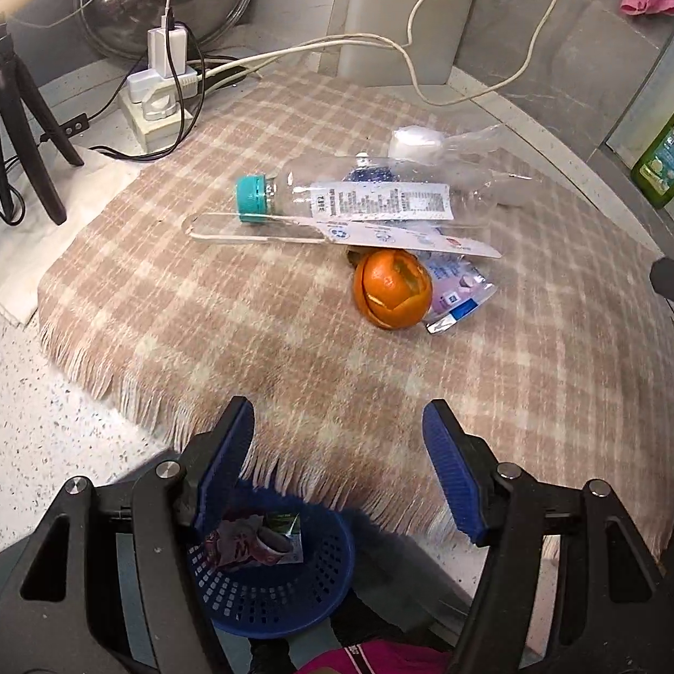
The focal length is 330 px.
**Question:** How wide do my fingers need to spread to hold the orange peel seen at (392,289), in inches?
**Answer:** About 1.9 in.

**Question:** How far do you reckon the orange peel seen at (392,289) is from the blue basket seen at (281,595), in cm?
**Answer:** Estimated: 52.9 cm.

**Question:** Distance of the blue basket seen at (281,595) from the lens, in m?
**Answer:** Its depth is about 0.401 m.

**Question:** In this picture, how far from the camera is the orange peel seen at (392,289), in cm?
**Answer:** About 18.5 cm from the camera.

